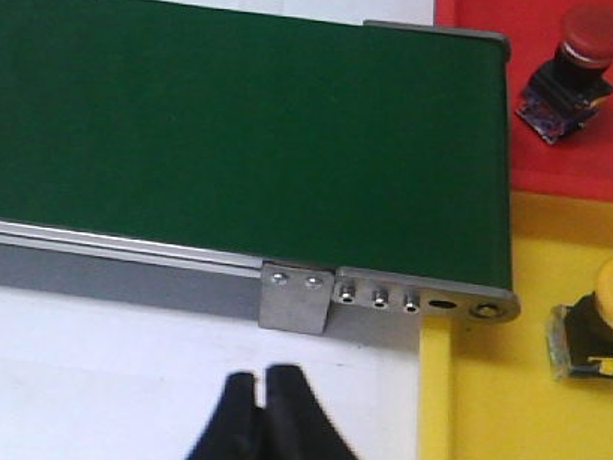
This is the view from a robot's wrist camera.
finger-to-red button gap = 0.346 metres.
